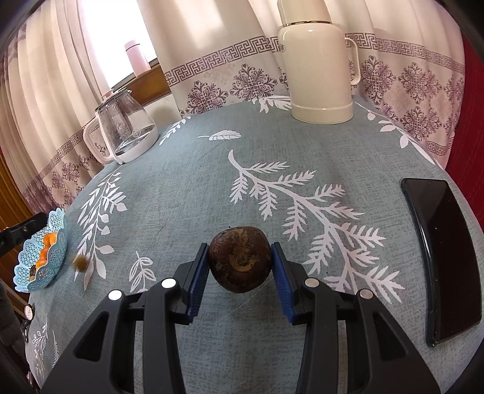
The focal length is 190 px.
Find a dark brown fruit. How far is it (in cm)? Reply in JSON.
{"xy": [240, 263], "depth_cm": 10.3}
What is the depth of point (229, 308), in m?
0.119
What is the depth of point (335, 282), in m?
0.110
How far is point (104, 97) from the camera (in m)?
0.346
